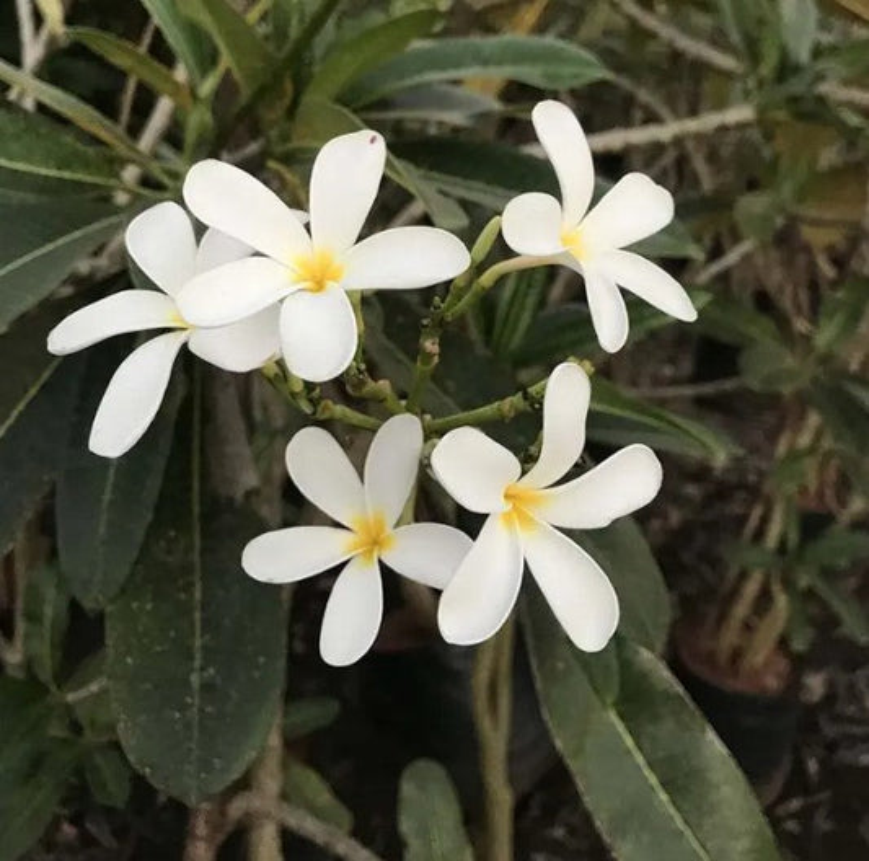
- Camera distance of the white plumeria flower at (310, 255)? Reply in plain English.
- Maybe 46.9 centimetres.
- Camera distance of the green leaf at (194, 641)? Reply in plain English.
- Maybe 61.2 centimetres.
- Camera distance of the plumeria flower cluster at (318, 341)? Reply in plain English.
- Maybe 44.9 centimetres.
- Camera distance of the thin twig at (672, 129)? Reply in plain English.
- Maybe 77.1 centimetres.
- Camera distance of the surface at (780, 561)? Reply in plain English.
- Maybe 95.5 centimetres.
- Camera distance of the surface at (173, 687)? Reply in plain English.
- Maybe 60.2 centimetres.
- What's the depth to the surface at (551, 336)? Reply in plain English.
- The surface at (551, 336) sits about 69.6 centimetres away.
